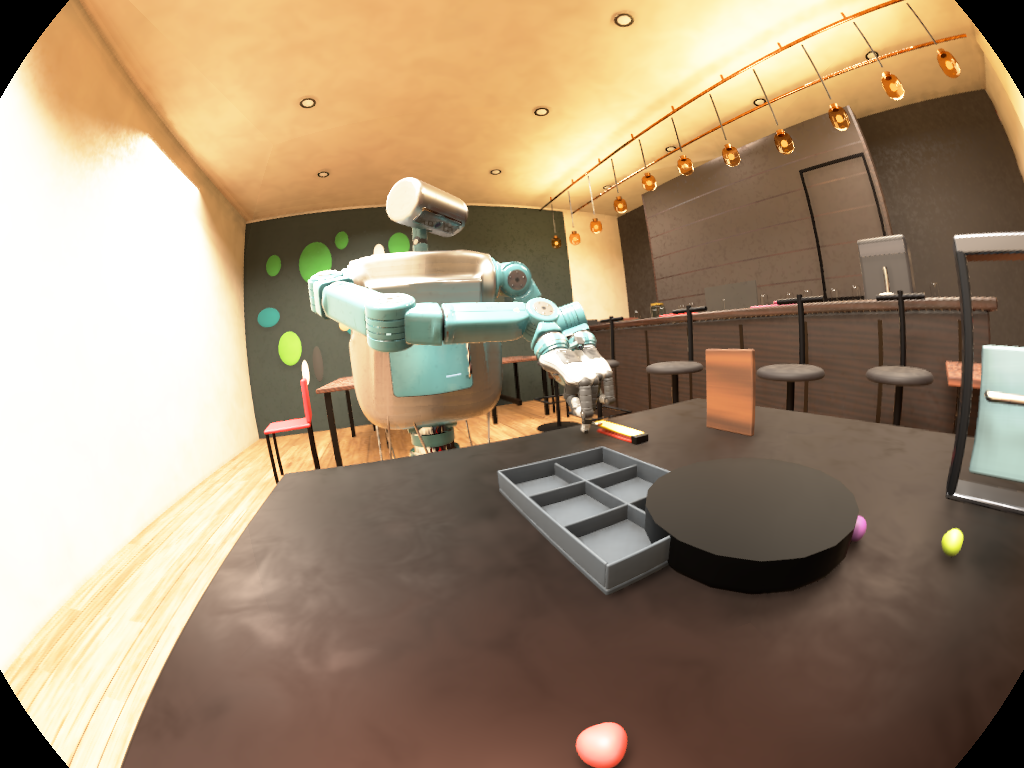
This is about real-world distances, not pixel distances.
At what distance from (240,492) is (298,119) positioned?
331.4cm

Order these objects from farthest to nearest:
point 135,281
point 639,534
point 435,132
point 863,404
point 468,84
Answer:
point 435,132 > point 468,84 > point 135,281 > point 863,404 > point 639,534

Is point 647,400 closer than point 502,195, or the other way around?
point 647,400

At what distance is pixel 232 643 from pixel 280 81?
336.1cm

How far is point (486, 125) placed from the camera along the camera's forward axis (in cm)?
296.3

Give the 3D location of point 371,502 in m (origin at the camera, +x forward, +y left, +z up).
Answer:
(0.393, 0.172, -0.145)

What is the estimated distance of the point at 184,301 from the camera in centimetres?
230.5

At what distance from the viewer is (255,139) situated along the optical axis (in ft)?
7.212

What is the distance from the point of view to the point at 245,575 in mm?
218

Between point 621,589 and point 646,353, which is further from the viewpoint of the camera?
point 646,353

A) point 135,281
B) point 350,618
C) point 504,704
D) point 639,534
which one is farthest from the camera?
point 135,281

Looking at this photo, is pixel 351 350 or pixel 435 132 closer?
pixel 351 350

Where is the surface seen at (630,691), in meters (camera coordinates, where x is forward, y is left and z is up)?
(0.122, -0.059, -0.154)

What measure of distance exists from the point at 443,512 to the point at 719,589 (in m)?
0.280

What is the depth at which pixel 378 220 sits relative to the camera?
4.569 m

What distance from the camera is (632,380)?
341.2 cm

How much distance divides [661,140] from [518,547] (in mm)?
4573

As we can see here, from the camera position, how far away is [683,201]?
366.9cm

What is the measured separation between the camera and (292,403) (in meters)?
4.330

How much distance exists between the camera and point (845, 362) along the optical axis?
4.632ft

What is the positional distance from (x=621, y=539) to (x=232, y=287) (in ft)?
16.981

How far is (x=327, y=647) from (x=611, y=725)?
6.77 inches

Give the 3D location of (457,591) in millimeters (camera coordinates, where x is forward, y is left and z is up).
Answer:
(226, 40, -152)
